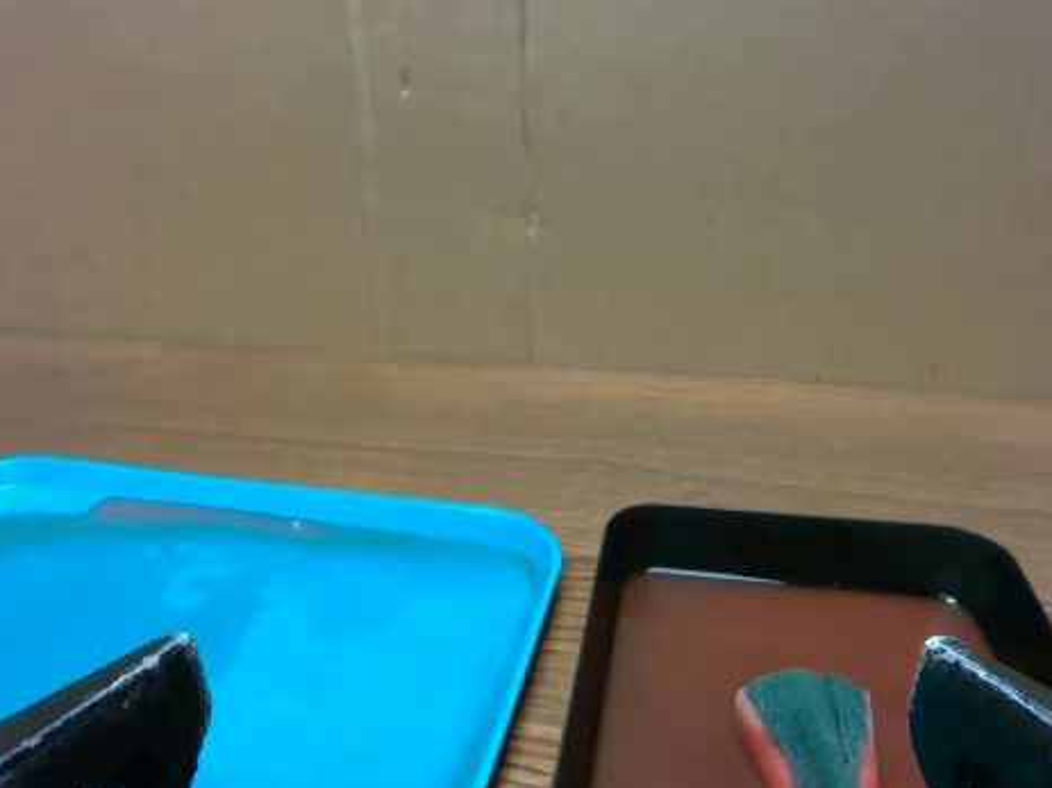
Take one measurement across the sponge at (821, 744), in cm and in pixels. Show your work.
True span ≈ 4.4 cm
Edges: (749, 754), (871, 738)
Apparent span = √((871 - 749)² + (754 - 738)²) = 123 px
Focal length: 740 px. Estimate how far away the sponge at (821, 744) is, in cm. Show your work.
Distance = focal length · true span / apparent span = 740 · 4.4 / 123 = 26.5 cm
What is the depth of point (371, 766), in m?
0.287
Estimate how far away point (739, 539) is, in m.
0.369
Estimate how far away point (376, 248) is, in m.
0.645
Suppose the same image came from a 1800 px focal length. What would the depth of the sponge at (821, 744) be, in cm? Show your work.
Distance = focal length · true span / apparent span = 1800 · 4.4 / 123 = 64.4 cm
